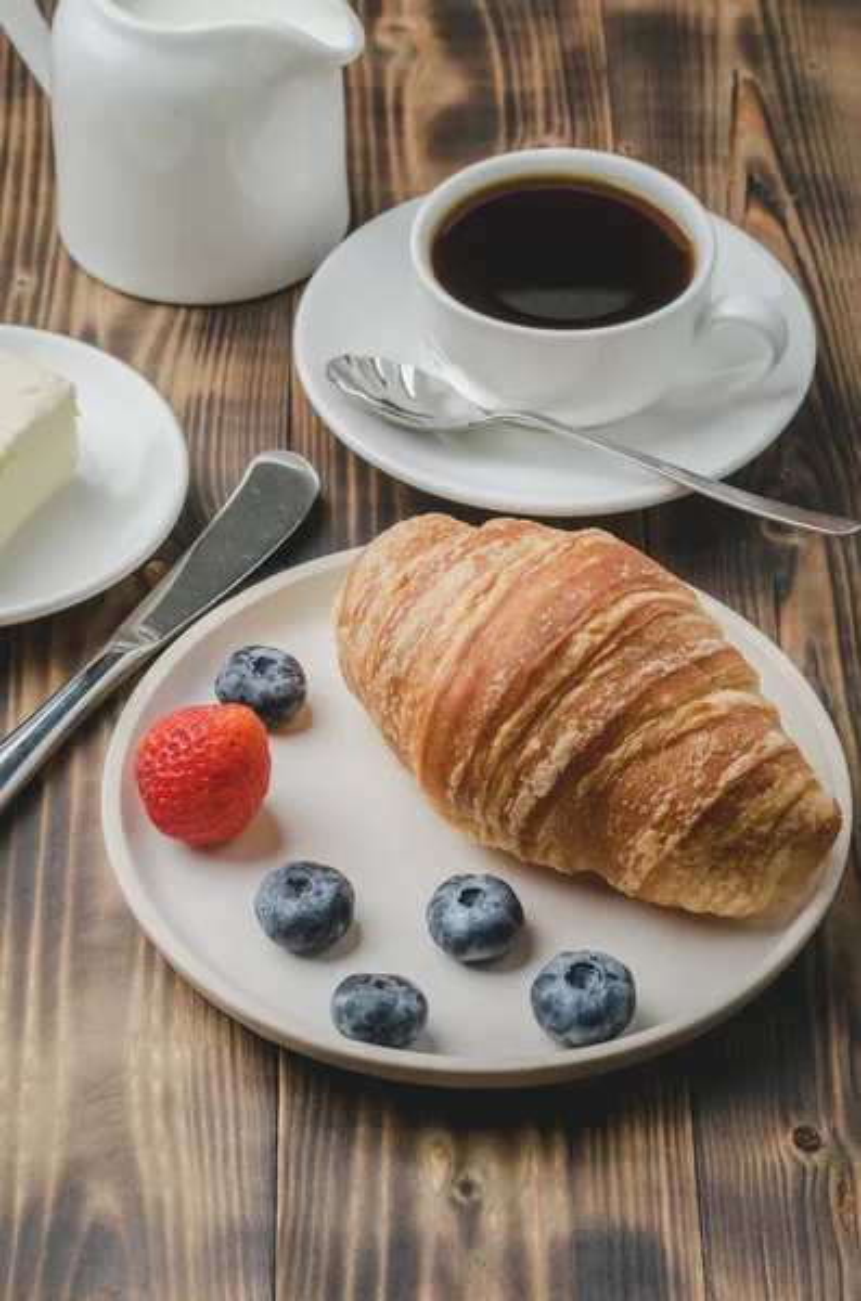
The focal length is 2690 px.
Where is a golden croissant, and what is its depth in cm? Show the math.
Pixel: (580, 714)
Endpoints: (358, 562), (814, 870)
Size in the image = √((814 − 358)² + (870 − 562)²) = 550 px
Actual size ≈ 13.8 cm
Distance from the camera = focal length × actual size ÷ size in the image = 2690 × 13.8 ÷ 550 = 67.5 cm
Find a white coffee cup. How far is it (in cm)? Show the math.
Pixel: (601, 350)
Endpoints: (419, 285), (784, 341)
Size in the image = √((784 − 419)² + (341 − 285)²) = 369 px
Actual size ≈ 10.9 cm
Distance from the camera = focal length × actual size ÷ size in the image = 2690 × 10.9 ÷ 369 = 79.5 cm
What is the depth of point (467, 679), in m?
0.676
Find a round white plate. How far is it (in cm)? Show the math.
Pixel: (408, 868)
Endpoints: (103, 790), (779, 965)
Size in the image = √((779 − 103)² + (965 − 790)²) = 698 px
Actual size ≈ 17.9 cm
Distance from the camera = focal length × actual size ÷ size in the image = 2690 × 17.9 ÷ 698 = 69.0 cm
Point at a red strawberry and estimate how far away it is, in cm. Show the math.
Pixel: (204, 773)
Endpoints: (170, 835), (241, 705)
Size in the image = √((241 − 170)² + (835 − 705)²) = 148 px
Actual size ≈ 3.8 cm
Distance from the camera = focal length × actual size ÷ size in the image = 2690 × 3.8 ÷ 148 = 69.1 cm
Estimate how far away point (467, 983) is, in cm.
67.3
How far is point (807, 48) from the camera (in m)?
0.983
